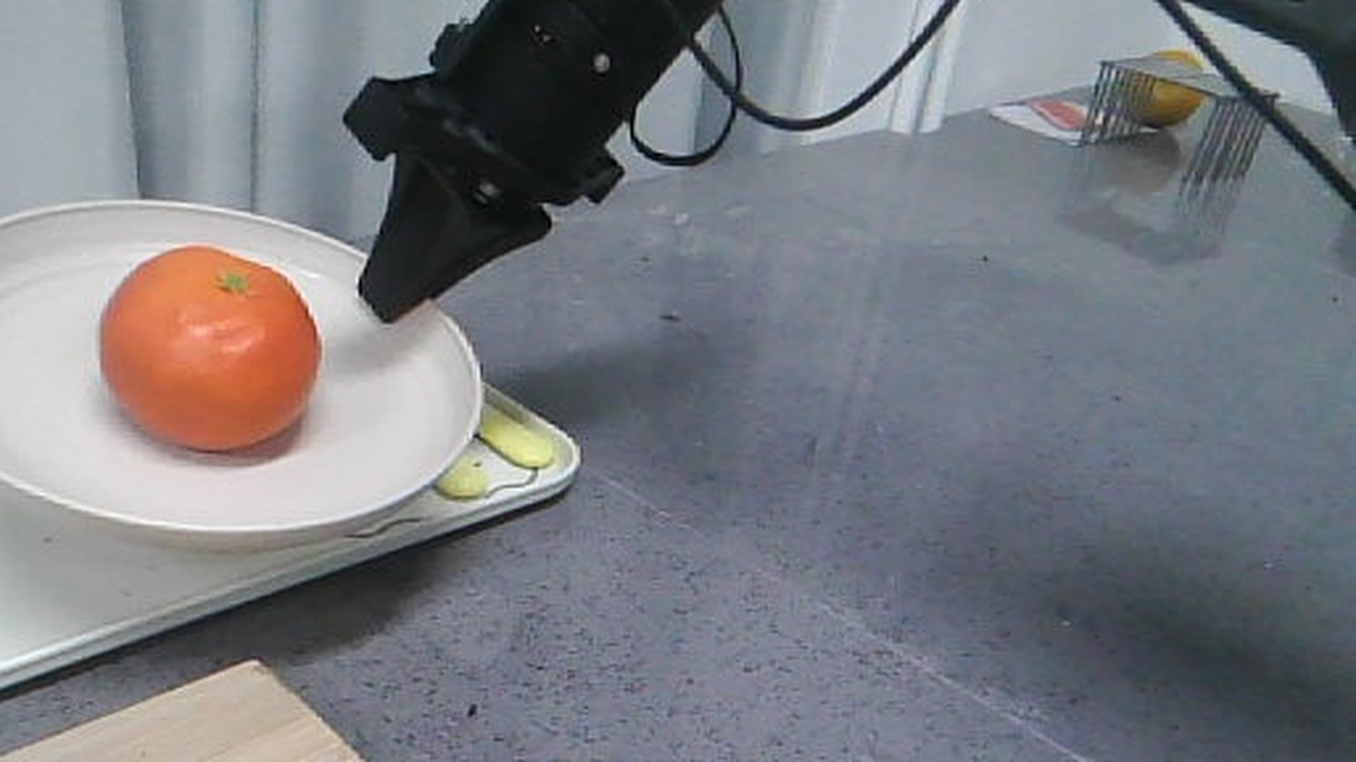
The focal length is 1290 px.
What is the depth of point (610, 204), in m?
0.920
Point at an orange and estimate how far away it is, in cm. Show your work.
Pixel: (209, 336)
Opposite edges: (177, 442), (239, 257)
Size in the image = sqrt((239 - 177)^2 + (442 - 257)^2) = 195 px
Physical size: about 6.8 cm
Depth = focal length * physical size / size in the image = 1290 * 6.8 / 195 = 45.0 cm
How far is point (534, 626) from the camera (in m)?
0.488
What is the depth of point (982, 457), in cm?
64.9
